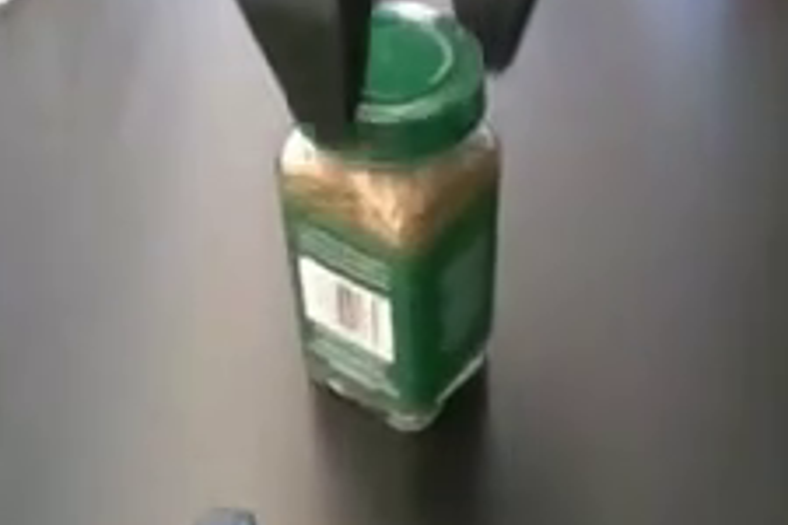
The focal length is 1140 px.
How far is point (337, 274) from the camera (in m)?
0.280
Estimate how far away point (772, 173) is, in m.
0.400
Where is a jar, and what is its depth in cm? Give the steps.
Position in the image: (394, 190)
Endpoints: (285, 217), (495, 217)
Size in pixels = 495 - 285 = 210 px
True size: about 5.1 cm
Depth = focal length * true size / size in pixels = 1140 * 5.1 / 210 = 27.7 cm
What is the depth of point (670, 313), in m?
0.355
